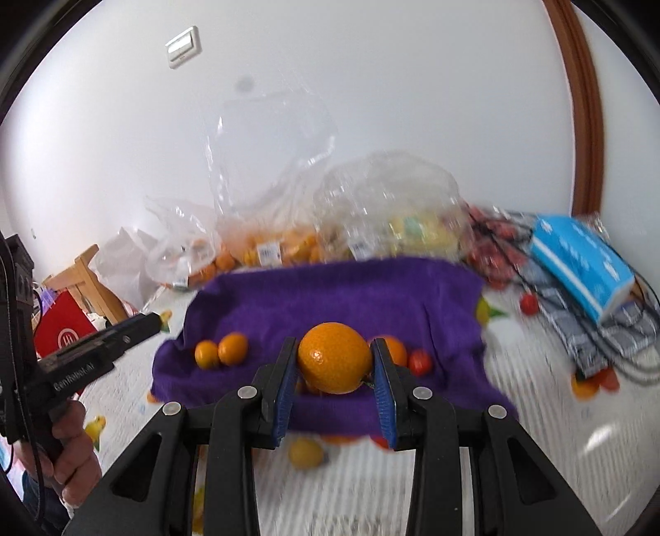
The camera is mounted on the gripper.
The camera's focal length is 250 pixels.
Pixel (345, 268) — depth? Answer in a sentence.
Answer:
In this image, the depth of pixel (345, 268) is roughly 341 mm.
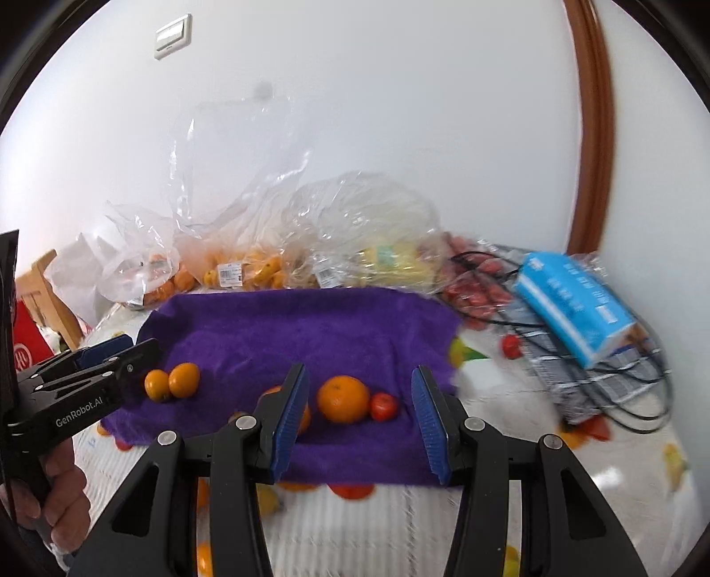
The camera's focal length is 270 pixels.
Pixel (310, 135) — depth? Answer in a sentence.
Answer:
In this image, the depth of pixel (310, 135) is roughly 386 mm.
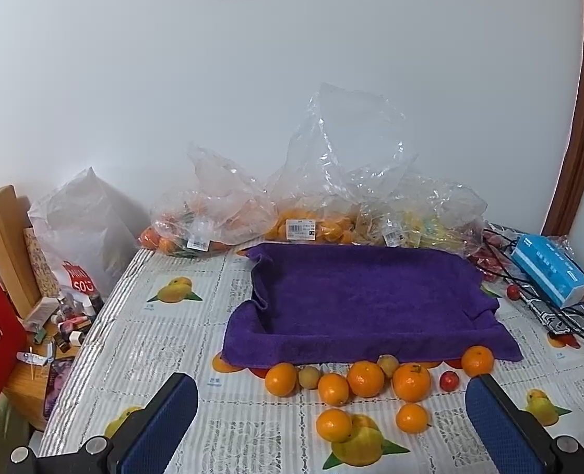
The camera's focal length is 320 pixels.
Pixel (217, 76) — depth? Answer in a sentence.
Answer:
In this image, the depth of pixel (217, 76) is roughly 565 mm.
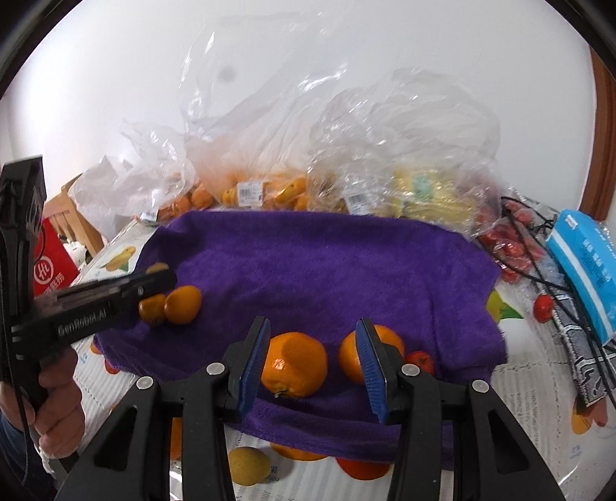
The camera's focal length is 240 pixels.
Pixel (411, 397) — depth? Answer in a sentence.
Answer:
In this image, the depth of pixel (411, 397) is roughly 60 mm.
